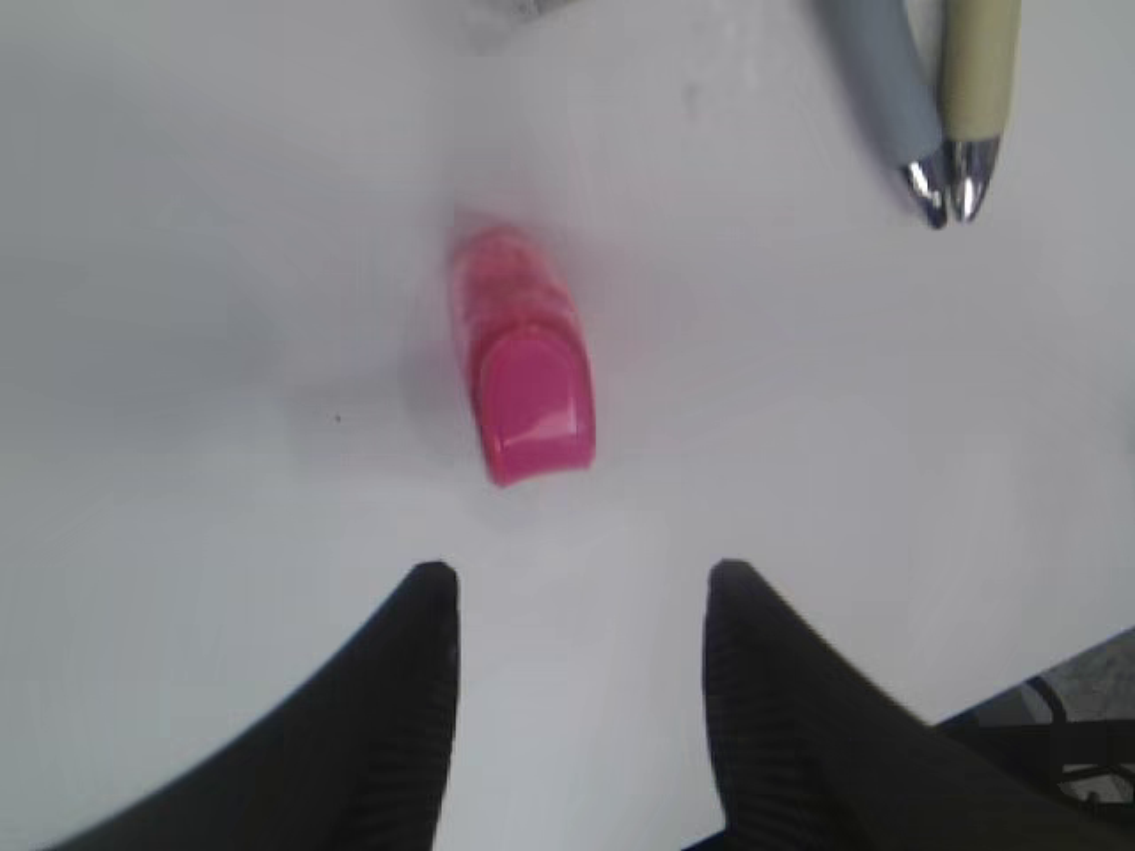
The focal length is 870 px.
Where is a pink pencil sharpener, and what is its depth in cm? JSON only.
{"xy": [524, 382], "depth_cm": 12.9}
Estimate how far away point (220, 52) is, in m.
0.132
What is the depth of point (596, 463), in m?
0.181
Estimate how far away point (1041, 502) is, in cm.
21.2
